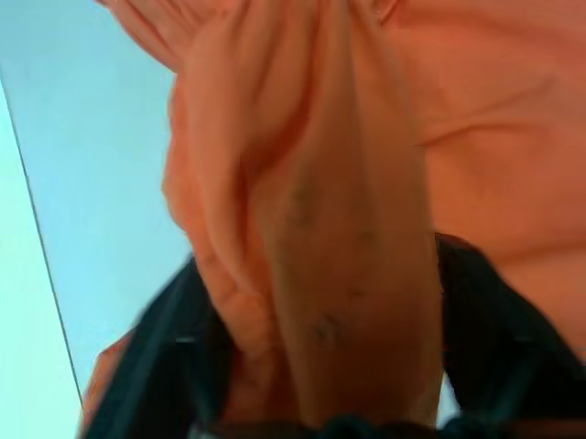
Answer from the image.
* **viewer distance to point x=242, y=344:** 6.4cm
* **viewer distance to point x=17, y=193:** 29.7cm
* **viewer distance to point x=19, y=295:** 27.5cm
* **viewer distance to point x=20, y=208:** 29.2cm
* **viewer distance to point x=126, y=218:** 25.4cm
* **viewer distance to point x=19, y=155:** 30.6cm
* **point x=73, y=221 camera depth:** 27.1cm
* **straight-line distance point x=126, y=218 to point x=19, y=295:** 11.3cm
